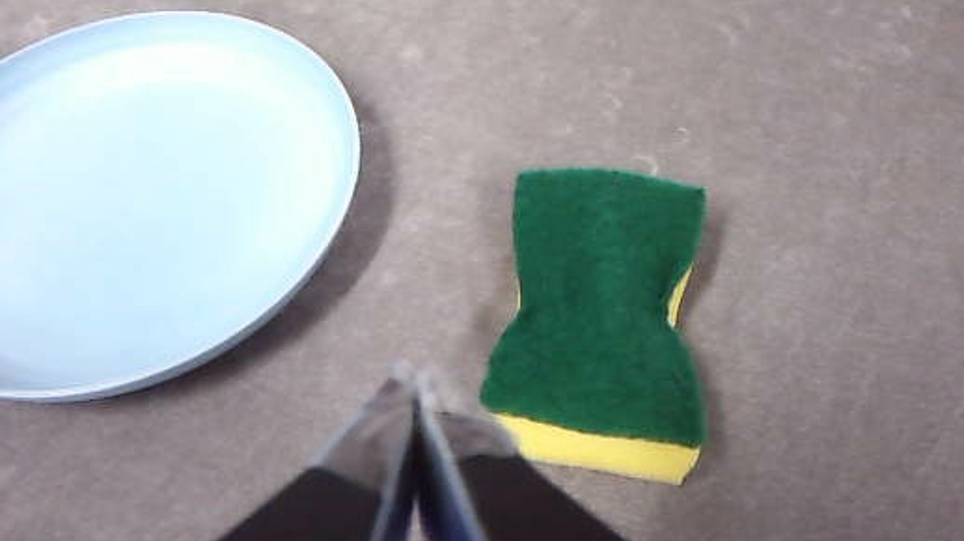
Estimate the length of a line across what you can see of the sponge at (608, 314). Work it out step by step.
Physical span ~ 10.3 cm
Endpoints: (584, 464), (632, 173)
Span in the image = sqrt((632 - 584)**2 + (464 - 173)**2) = 295 px
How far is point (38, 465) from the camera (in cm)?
29.5
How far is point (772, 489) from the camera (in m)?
0.266
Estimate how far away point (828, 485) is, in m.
0.265
